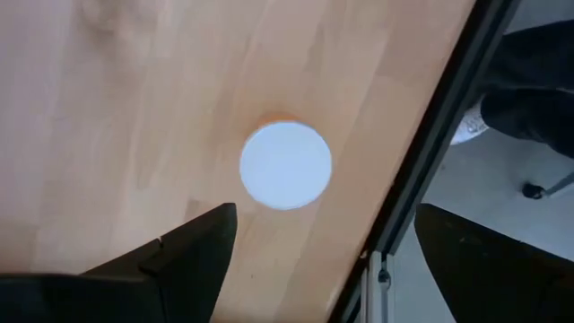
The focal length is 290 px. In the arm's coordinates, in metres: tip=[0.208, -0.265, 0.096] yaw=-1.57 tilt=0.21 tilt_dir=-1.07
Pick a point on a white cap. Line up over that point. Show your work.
White cap: at (285, 155)
Where the gripper would land: (297, 184)
Offset right in the image ≈ -0.005 m
Offset up in the image ≈ 0.015 m
Image right, in the arm's axes = (cos(yaw), sin(yaw)) = (cos(-1.57), sin(-1.57)) = (0.001, -1.000)
Image up, in the arm's axes = (-sin(yaw), cos(yaw)) = (1.000, 0.001)
Move = offset right × image right + offset up × image up = -0.005 × (0.001, -1.000) + 0.015 × (1.000, 0.001) = (0.015, 0.005) m
New position = tip + move = (0.208, -0.265) + (0.015, 0.005) = (0.223, -0.260) m
Length of the move = √(0.015² + 0.005²) = 0.016 m
Lined up before moving (within 0.02 m)? 0.016 < 0.02, so yes
